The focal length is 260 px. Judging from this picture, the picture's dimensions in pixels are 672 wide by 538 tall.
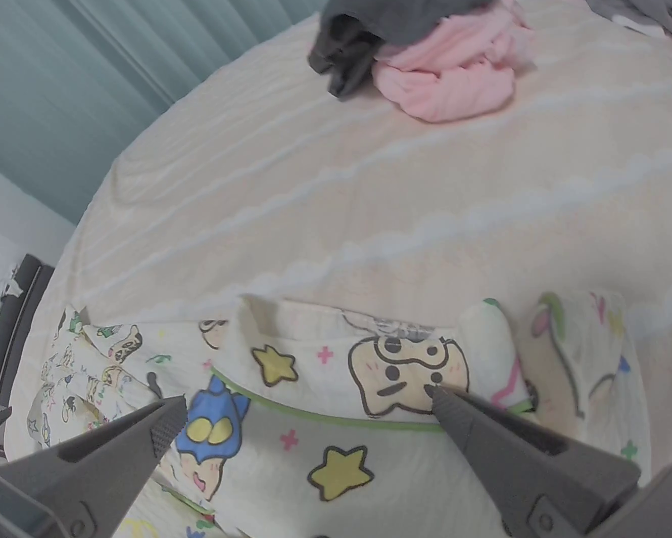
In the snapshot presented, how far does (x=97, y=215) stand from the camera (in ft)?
1.905

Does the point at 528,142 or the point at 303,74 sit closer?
the point at 528,142

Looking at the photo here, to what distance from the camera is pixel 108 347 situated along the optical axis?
0.614ft

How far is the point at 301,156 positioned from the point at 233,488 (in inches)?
9.53

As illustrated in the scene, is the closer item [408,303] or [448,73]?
[408,303]

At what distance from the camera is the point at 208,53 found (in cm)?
97.9

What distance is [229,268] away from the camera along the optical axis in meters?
0.193

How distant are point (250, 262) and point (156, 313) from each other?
0.116m

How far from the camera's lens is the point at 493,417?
67mm

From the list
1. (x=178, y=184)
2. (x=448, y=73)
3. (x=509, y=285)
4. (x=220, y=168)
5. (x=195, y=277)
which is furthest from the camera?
(x=178, y=184)

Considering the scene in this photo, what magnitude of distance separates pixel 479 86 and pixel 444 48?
3.7 cm

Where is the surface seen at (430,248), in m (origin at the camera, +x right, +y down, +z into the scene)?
(0.050, -0.011, 0.136)

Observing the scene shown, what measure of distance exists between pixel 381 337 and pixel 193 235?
0.217 meters

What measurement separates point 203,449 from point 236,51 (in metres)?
1.541

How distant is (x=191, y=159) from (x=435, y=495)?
489 mm

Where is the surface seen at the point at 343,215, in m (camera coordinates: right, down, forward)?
(0.005, -0.035, 0.171)

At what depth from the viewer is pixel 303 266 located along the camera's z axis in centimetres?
16.4

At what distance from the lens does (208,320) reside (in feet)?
0.574

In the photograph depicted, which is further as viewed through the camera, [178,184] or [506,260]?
[178,184]

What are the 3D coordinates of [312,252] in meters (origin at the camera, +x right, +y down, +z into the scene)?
(-0.015, -0.011, 0.166)

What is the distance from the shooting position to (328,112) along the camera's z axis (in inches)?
9.95

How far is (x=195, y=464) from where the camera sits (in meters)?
0.088

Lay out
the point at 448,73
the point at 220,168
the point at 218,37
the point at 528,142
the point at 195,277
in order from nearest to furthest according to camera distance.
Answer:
1. the point at 528,142
2. the point at 448,73
3. the point at 195,277
4. the point at 220,168
5. the point at 218,37
